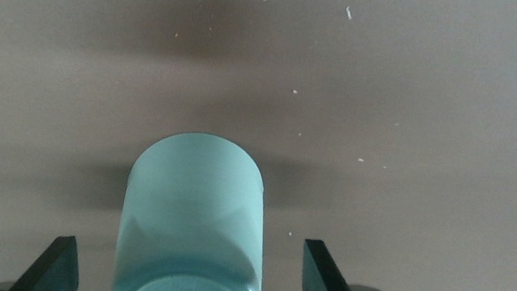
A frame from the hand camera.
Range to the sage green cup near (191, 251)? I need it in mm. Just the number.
131
